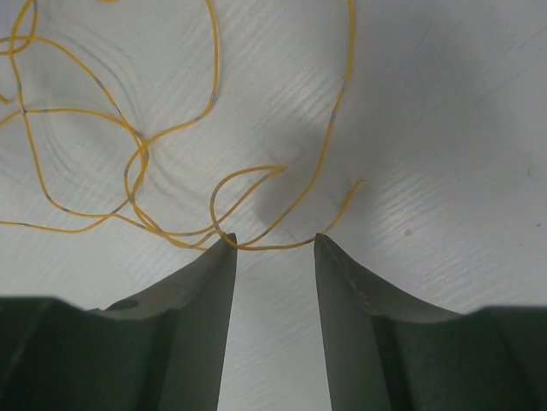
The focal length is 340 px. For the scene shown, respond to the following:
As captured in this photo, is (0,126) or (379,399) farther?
(0,126)

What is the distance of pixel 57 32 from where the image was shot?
0.162 m

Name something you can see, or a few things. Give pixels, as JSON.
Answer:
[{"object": "yellow cable", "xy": [140, 154]}]

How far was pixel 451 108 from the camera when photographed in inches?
5.47

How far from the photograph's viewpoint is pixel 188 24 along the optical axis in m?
0.149

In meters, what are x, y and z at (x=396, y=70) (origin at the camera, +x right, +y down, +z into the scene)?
(0.050, -0.055, 0.139)

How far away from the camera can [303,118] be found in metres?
0.152

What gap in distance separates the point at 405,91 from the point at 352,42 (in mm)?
30

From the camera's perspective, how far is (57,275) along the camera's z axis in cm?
20.8

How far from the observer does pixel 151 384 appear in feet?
0.197

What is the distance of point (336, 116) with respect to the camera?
0.488 feet

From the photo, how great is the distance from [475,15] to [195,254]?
0.539 ft

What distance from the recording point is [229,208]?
6.76 inches

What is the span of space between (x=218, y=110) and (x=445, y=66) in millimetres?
98

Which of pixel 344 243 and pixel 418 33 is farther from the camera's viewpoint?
pixel 344 243

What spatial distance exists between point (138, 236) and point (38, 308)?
160 millimetres

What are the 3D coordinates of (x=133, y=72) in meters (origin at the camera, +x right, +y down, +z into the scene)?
(-0.066, -0.063, 0.161)

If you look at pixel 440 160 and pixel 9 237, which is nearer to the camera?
pixel 440 160
